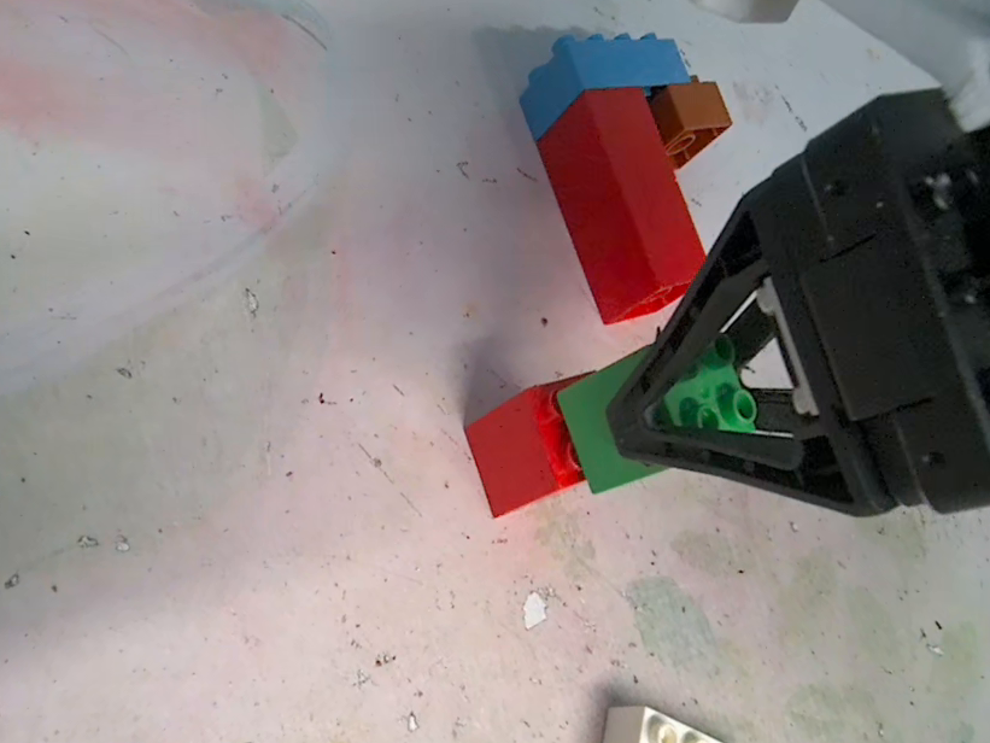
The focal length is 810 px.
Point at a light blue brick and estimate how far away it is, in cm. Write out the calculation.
Pixel: (609, 70)
Edges: (521, 99), (669, 41)
Span in the image = sqrt((669 - 521)^2 + (99 - 41)^2) = 159 px
Real span ≈ 6.5 cm
Distance from the camera = focal length * real span / span in the image = 810 * 6.5 / 159 = 33.1 cm
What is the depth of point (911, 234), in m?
0.140
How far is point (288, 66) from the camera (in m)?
0.285
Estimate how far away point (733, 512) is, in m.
0.336
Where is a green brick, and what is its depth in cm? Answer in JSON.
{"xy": [598, 444], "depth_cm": 24.0}
